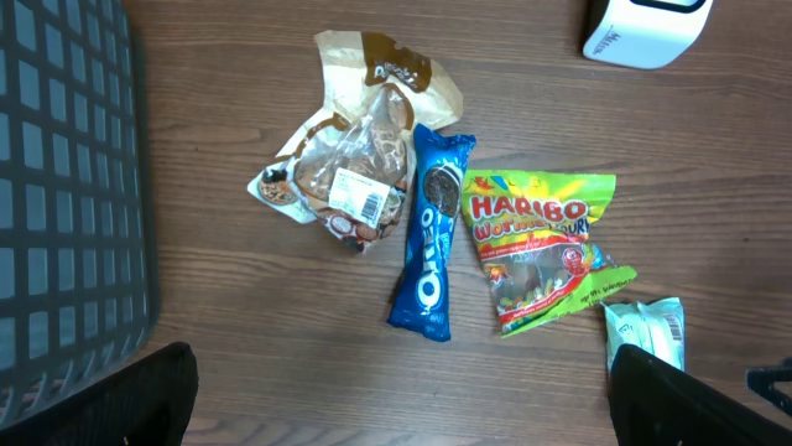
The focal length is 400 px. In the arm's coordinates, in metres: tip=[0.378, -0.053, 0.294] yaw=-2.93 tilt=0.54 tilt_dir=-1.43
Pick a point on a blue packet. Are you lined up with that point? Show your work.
Blue packet: pixel (418, 311)
Where the gripper would land: (382, 284)
Error right in the image ≈ 0.031 m
Error up in the image ≈ -0.021 m
Image right, in the arm's axes = (cos(yaw), sin(yaw)) = (cos(-2.93), sin(-2.93)) = (-0.978, -0.210)
Image up, in the arm's axes = (-sin(yaw), cos(yaw)) = (0.210, -0.978)
Move = error right * image right + error up * image up = 0.031 * (-0.978, -0.210) + (-0.021) * (0.210, -0.978) = (-0.035, 0.014) m
New position = tip + move = (0.378, -0.053) + (-0.035, 0.014) = (0.343, -0.039) m
Length of the move = sqrt((-0.035)^2 + 0.014^2) = 0.038 m
Lined up (within 0.02 m)? 0.038 >= 0.02, so no
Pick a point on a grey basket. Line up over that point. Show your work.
Grey basket: pixel (78, 260)
Where the gripper would land: (382, 284)
Error right in the image ≈ -0.204 m
Error up in the image ≈ 0.022 m
Image right, in the arm's axes = (cos(yaw), sin(yaw)) = (cos(-2.93), sin(-2.93)) = (-0.978, -0.210)
Image up, in the arm's axes = (-sin(yaw), cos(yaw)) = (0.210, -0.978)
Move = error right * image right + error up * image up = -0.204 * (-0.978, -0.210) + 0.022 * (0.210, -0.978) = (0.204, 0.021) m
New position = tip + move = (0.378, -0.053) + (0.204, 0.021) = (0.582, -0.032) m
Length of the move = sqrt(0.204^2 + 0.021^2) = 0.205 m
Lined up before moving (within 0.02 m)? 0.205 >= 0.02, so no
